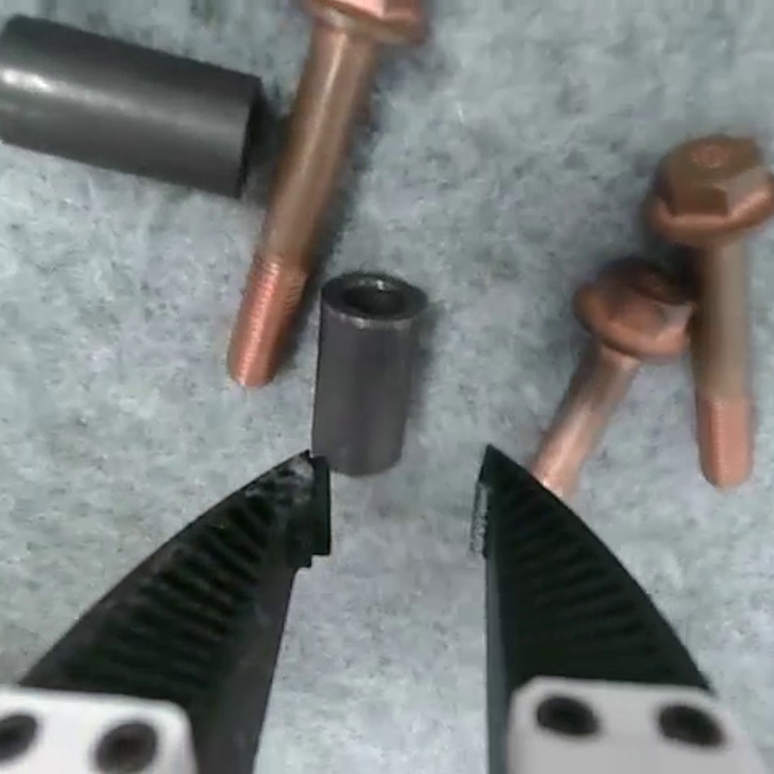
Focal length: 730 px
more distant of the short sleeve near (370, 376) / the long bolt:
short sleeve
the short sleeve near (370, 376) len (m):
0.04
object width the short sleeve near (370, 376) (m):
0.02
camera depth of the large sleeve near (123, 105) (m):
0.10
